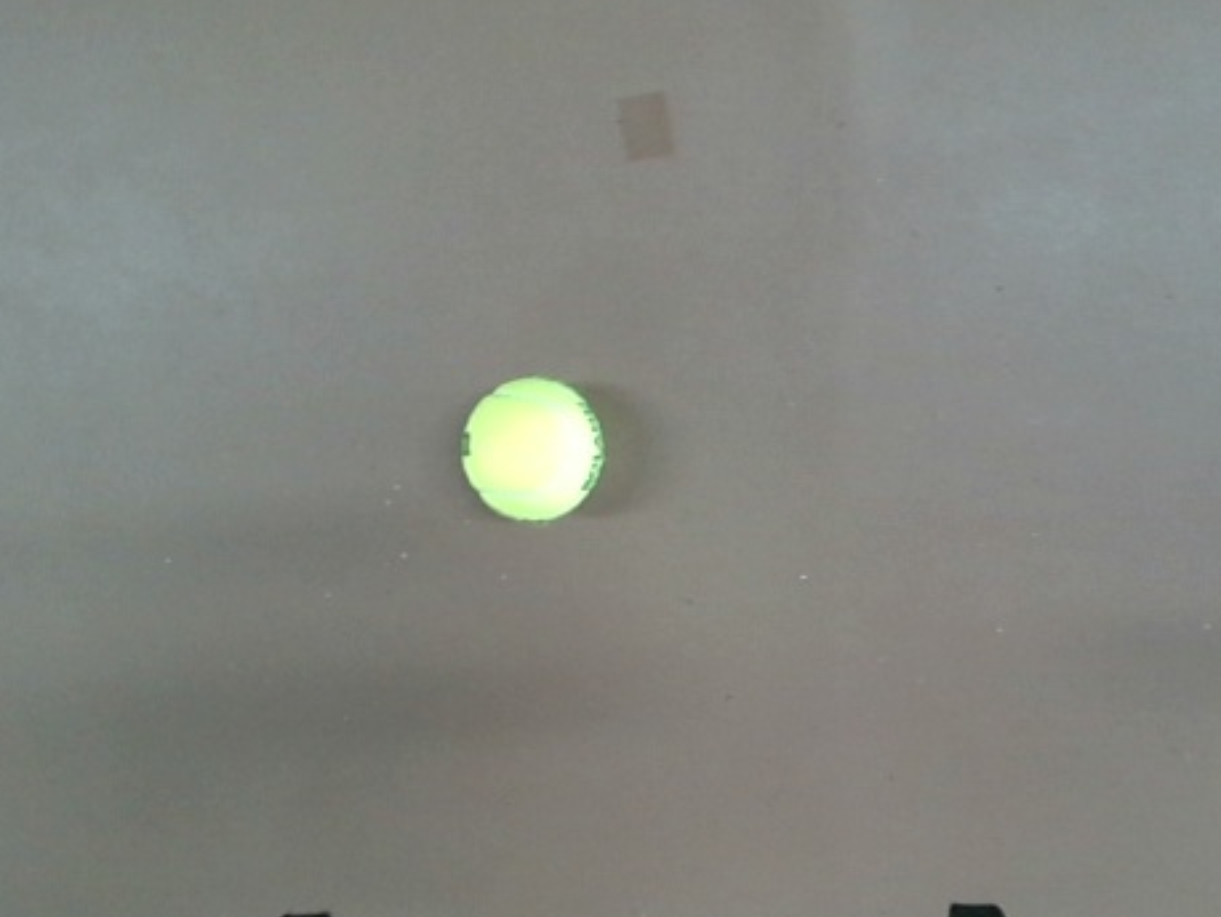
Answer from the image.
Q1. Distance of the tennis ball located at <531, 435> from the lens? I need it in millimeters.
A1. 490 millimeters, roughly.

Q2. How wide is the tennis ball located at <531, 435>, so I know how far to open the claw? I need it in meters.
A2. roughly 0.066 meters

